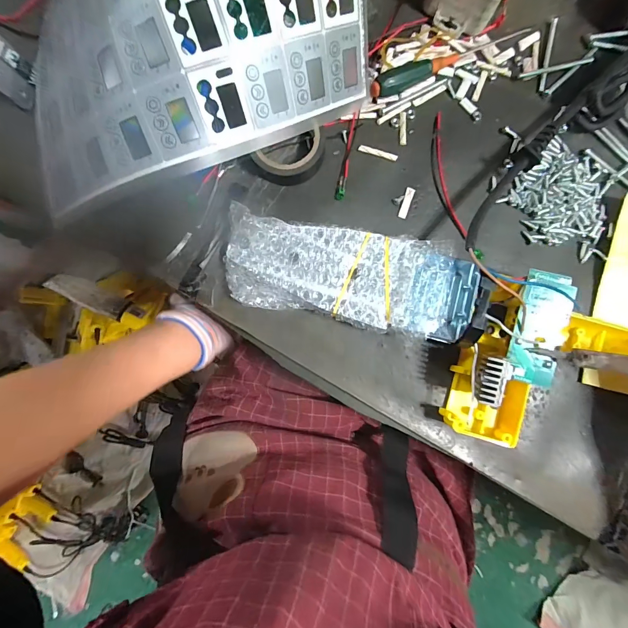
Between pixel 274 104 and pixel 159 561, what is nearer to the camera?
pixel 274 104

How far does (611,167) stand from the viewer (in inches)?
10.82

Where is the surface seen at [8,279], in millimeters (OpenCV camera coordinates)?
(-935, -106, 1029)

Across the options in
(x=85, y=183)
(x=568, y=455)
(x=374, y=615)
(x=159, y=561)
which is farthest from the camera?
(x=159, y=561)

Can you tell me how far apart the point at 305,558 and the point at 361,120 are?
1.037ft

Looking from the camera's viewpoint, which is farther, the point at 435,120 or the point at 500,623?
the point at 500,623

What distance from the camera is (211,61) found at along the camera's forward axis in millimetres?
202

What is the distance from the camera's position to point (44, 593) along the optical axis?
0.958 meters

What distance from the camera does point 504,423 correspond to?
0.250 metres

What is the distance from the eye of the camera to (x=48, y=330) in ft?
3.222

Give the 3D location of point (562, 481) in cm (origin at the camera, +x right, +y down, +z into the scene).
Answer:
(19.3, 13.0, 26.1)

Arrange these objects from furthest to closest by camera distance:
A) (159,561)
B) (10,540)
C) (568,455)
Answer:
(10,540) > (159,561) > (568,455)

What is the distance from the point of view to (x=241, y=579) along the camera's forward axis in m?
0.192

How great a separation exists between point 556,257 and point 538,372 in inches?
4.00

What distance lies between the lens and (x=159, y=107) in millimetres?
205

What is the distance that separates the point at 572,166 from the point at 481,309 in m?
0.164

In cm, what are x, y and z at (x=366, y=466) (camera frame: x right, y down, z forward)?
(5.2, 15.3, 33.7)

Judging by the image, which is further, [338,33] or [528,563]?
[528,563]

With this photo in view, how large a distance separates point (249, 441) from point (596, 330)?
1.043 ft

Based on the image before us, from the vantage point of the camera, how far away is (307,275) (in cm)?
24.1

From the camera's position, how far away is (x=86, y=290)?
0.836 meters

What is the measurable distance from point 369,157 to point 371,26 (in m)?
0.118

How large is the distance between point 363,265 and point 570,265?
17.5cm
